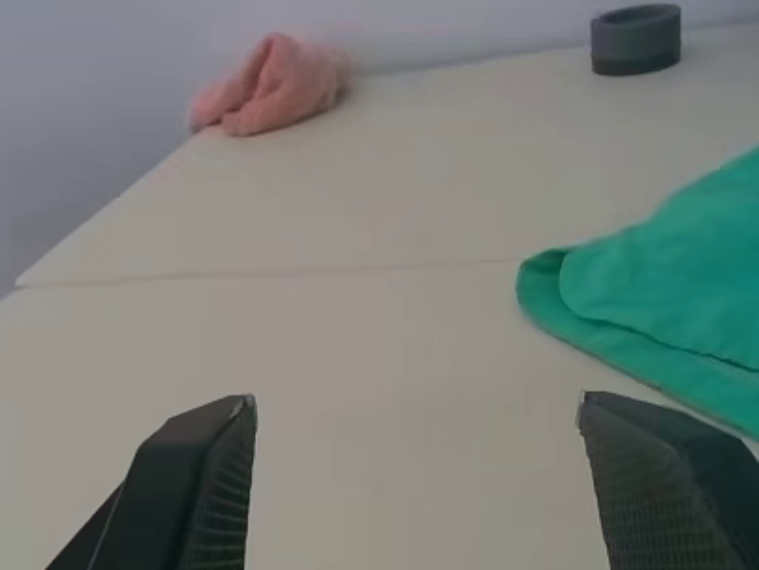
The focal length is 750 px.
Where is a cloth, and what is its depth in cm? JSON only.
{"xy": [292, 79], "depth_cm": 59.7}
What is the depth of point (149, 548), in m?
0.066
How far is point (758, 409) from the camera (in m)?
0.219
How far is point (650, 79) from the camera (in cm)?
51.4
